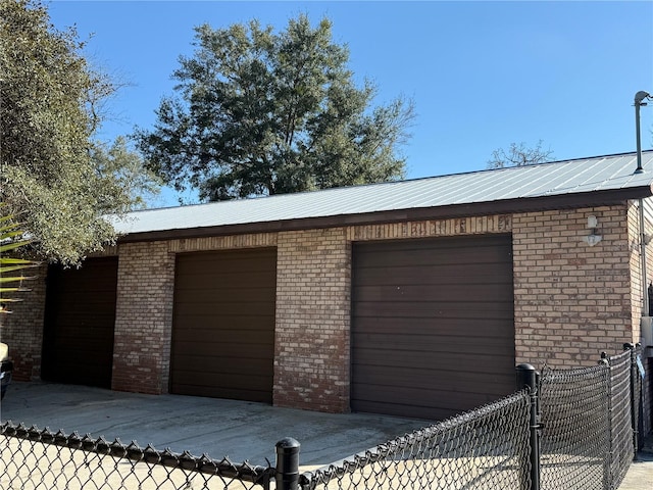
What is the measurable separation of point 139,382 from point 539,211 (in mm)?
7806

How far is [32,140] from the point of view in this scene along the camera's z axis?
7469 millimetres

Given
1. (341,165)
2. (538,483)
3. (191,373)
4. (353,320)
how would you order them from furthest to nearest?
(341,165) → (191,373) → (353,320) → (538,483)

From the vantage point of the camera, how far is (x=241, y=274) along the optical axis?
9844mm

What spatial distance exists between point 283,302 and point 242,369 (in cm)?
156

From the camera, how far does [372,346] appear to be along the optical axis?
8.28 meters

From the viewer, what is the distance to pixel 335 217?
8.09 meters

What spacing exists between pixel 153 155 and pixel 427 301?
75.8 ft

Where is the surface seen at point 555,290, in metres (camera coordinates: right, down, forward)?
(2.79, 0.55, 6.74)

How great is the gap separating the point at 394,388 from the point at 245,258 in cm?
353

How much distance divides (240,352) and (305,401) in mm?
1727

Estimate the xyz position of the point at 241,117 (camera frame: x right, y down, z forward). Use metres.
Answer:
(-4.15, -6.19, 26.92)

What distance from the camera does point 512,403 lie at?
2.89 m

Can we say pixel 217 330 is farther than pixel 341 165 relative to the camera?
No

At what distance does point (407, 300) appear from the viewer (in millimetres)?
8094

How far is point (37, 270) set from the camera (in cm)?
1250

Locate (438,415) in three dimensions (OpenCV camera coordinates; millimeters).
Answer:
(1542, 2360, 7633)

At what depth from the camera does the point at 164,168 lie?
2809 centimetres

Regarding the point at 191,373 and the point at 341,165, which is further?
the point at 341,165

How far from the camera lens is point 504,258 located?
7.36m

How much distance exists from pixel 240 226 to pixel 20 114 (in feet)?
11.3

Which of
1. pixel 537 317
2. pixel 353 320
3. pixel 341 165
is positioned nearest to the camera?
pixel 537 317

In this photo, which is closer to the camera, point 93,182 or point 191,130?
point 93,182
